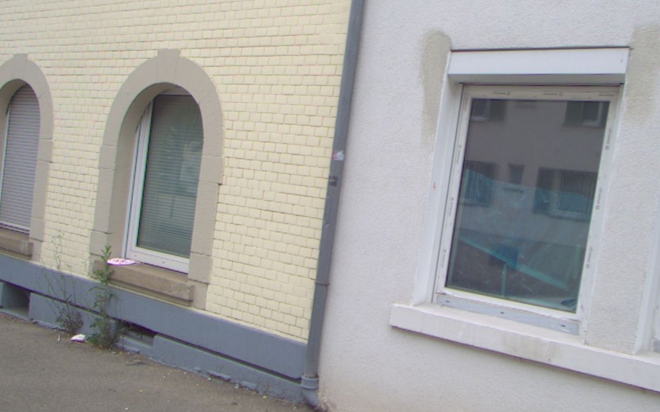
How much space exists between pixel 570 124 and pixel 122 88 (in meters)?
4.47

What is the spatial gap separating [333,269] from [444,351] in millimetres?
1102

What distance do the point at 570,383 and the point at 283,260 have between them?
2453mm

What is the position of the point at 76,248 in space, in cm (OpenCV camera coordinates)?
(-266, 45, 673)

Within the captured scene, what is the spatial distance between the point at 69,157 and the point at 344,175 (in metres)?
3.69

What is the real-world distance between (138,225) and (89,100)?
1376 mm

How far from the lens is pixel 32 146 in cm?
774

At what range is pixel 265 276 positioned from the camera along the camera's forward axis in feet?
16.7

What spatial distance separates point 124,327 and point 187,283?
0.98 m

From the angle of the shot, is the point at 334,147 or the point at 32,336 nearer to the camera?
the point at 334,147

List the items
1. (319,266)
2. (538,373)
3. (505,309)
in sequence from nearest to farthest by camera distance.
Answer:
(538,373)
(505,309)
(319,266)

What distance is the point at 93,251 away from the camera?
6.50m

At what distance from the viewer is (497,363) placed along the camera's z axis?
3796mm

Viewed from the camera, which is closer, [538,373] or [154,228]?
[538,373]

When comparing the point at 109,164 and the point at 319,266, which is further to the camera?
the point at 109,164

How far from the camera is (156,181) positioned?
22.0 feet

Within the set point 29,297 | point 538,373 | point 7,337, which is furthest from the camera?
point 29,297

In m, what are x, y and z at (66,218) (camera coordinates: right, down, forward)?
(-2.80, 0.15, 6.85)

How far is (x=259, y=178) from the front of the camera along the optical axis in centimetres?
523

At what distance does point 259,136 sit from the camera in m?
5.27

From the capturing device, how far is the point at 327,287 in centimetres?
456

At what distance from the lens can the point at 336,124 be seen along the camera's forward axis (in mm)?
4797

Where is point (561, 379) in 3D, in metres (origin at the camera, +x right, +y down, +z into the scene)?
(1.42, 1.02, 3.52)
